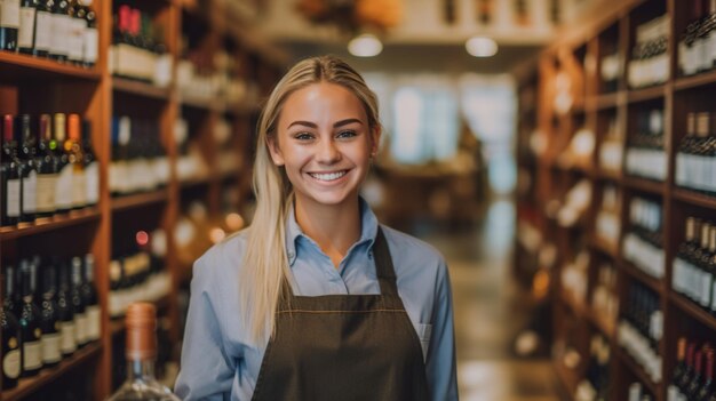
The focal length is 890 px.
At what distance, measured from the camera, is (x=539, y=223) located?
7703 millimetres

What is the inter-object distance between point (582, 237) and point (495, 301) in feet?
9.32

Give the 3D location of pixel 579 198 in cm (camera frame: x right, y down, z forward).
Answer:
(149, -2, 600)

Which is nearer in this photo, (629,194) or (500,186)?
(629,194)

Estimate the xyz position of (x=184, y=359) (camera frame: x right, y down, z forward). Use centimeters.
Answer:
(-39, 36, 200)

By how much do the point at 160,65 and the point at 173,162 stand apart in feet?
1.77

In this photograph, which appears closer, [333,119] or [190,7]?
[333,119]

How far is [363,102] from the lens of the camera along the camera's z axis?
6.72 feet

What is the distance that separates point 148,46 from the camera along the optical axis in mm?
4277

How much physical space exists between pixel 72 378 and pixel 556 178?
4729 millimetres

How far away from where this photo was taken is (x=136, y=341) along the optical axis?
1.46m

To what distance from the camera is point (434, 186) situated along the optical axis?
51.9ft

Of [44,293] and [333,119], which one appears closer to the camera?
[333,119]

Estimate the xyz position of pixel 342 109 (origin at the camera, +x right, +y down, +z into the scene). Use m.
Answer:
(-0.03, -0.20, 1.98)

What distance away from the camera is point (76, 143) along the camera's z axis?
327 cm

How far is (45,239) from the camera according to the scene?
11.6 feet

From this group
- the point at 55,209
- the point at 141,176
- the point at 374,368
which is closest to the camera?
the point at 374,368

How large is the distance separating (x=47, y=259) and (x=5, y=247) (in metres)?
0.15

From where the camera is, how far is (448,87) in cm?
2077

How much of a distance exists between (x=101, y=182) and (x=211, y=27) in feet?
7.75

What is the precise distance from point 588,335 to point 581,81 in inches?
70.2

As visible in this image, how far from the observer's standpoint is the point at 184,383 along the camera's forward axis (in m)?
1.97

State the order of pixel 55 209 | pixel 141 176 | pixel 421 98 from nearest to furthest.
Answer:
pixel 55 209
pixel 141 176
pixel 421 98
